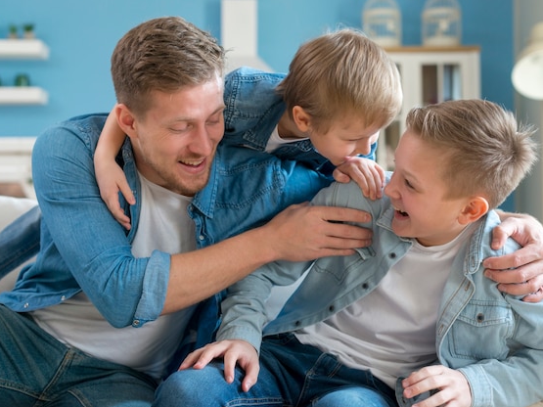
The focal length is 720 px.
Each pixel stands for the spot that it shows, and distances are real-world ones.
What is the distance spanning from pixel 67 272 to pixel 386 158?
3.49m

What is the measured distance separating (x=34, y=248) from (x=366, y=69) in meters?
0.91

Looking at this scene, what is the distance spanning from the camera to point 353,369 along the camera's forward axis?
1.38m

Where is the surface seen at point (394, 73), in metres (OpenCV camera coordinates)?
(0.26, -0.28, 1.53)

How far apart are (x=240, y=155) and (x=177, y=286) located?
14.8 inches

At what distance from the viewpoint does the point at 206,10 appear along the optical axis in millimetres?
5292

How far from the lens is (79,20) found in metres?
5.27

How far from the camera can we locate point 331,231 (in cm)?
142

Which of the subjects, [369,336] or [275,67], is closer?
[369,336]

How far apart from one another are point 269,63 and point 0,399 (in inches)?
163

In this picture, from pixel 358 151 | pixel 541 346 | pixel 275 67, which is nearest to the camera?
pixel 541 346

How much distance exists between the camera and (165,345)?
1.63 metres

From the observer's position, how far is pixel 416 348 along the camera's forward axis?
1.40m

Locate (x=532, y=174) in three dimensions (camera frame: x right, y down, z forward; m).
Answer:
(1.72, -0.19, 4.77)

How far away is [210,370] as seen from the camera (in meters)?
1.23

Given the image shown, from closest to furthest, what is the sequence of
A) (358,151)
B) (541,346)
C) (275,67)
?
(541,346) < (358,151) < (275,67)

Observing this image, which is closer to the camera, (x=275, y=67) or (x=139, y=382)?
(x=139, y=382)

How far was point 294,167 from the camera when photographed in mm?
1628

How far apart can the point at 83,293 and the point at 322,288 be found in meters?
0.52

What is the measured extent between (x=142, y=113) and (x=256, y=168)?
0.93 feet

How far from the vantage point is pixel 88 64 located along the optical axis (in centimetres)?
525

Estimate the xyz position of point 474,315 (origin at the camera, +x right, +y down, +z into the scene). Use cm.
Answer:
(36, 20, 130)
